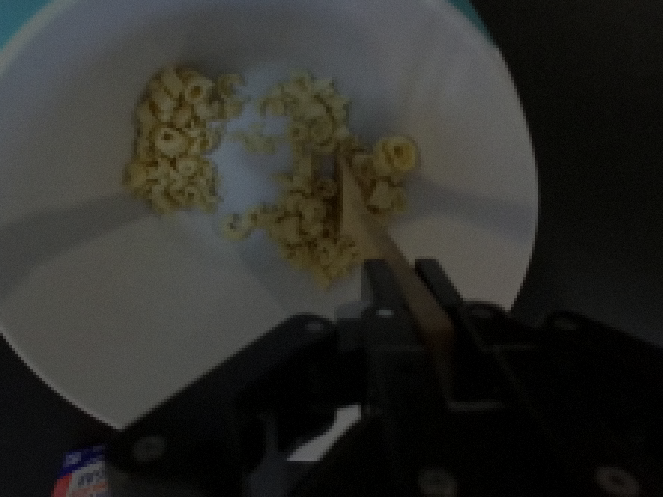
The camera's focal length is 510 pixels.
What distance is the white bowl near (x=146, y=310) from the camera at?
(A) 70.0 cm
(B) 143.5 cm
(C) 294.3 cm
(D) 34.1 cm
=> D
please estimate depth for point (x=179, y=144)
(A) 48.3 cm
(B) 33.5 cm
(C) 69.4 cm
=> B
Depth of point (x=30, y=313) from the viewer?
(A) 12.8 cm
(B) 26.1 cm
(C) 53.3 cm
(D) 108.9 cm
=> B
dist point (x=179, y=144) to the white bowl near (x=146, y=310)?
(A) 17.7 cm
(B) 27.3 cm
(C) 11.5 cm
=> C
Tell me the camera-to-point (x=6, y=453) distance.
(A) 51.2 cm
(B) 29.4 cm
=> A
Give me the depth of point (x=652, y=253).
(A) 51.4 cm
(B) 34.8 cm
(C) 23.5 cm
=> A
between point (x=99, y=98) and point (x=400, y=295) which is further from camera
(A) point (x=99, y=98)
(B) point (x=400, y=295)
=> A
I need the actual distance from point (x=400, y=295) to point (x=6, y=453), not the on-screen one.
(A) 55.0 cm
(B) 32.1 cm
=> A
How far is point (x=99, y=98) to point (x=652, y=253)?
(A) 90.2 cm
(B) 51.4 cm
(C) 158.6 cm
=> B
